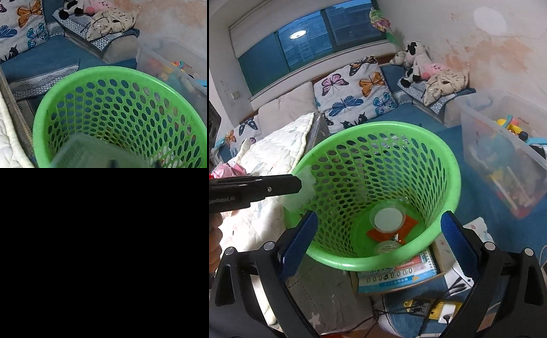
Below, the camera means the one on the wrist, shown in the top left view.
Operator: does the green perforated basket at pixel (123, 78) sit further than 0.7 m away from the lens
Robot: no
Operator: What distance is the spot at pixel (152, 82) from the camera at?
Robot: 0.297 m
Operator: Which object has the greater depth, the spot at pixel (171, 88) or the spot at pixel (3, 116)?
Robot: the spot at pixel (171, 88)
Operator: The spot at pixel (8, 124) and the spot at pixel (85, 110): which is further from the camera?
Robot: the spot at pixel (85, 110)
